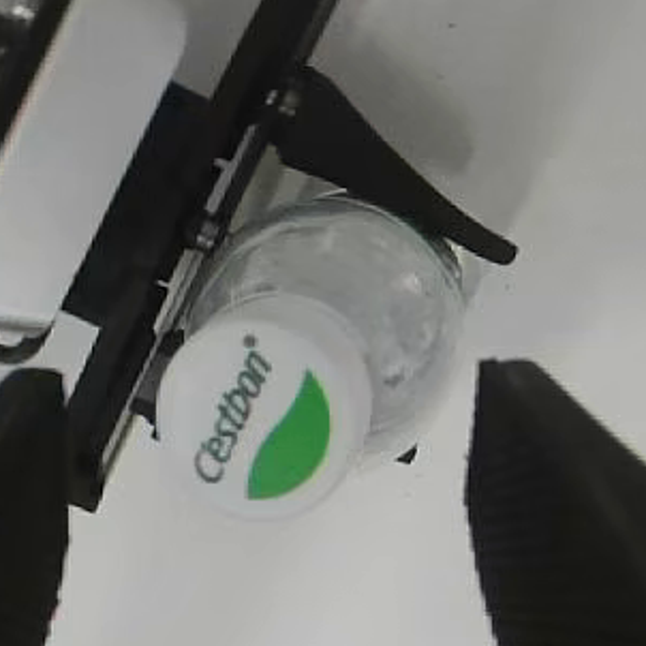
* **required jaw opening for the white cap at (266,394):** 1.2 inches
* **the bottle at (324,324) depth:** 5.7 inches
